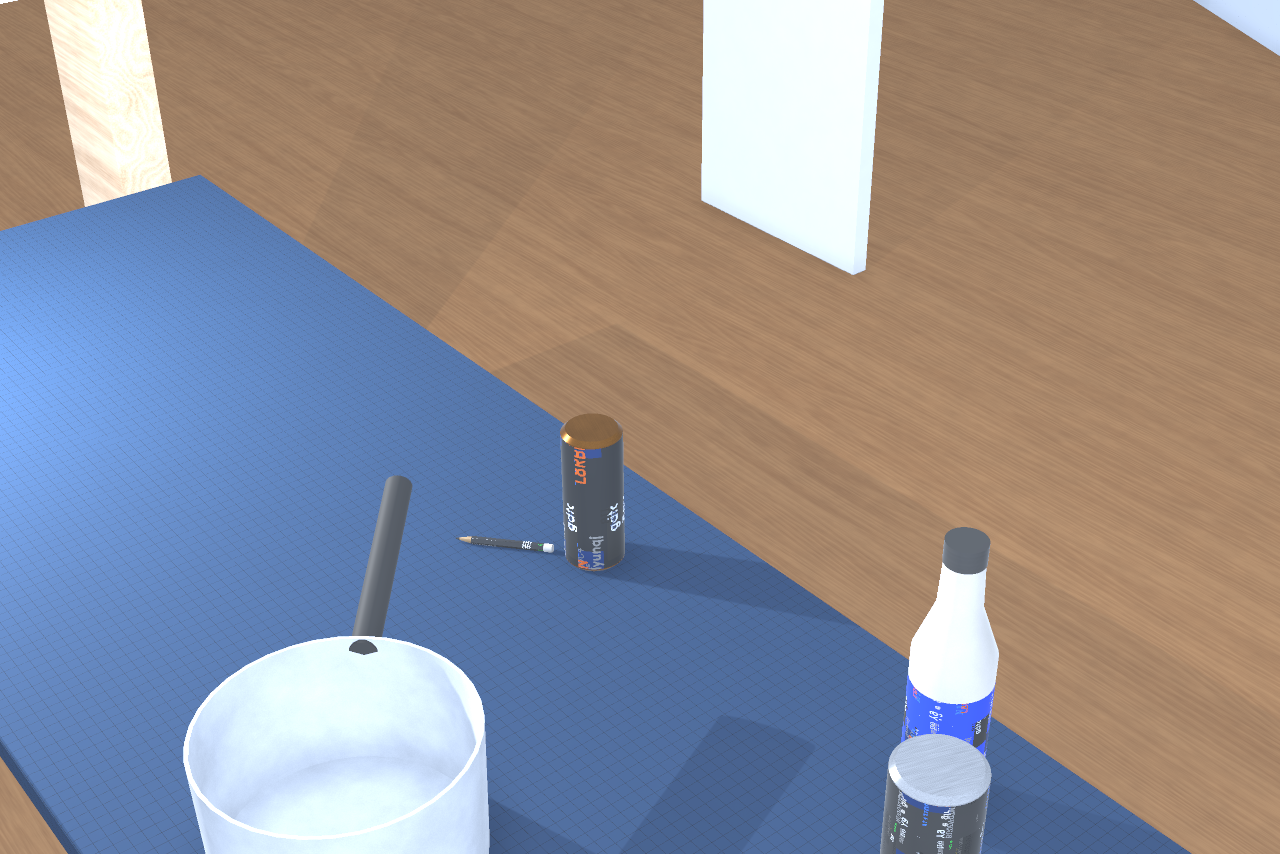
Is the pencil seen at [508, 543] further back in the scene than the bottle seen at [955, 650]? (Y/N)
Y

Is the spot at [1217, 170] further back in the scene than the can seen at [593, 491]? (Y/N)
Y

Is the spot at [1126, 627] further back in the scene than the spot at [391, 570]? (Y/N)
Y

Is the spot at [1259, 88] further back in the scene than the pot seen at [344, 739]? (Y/N)
Y

Is the spot at [391, 527] further back in the scene than the spot at [1214, 38]? (Y/N)
N

Where along the depth axis is the spot at [974, 644], counting from the camera?
1.1m

The can seen at [593, 491] to the bottle seen at [955, 650], how far?
0.4m

How far is the pencil seen at [508, 543] to the pot seen at [344, 739]?
0.3m

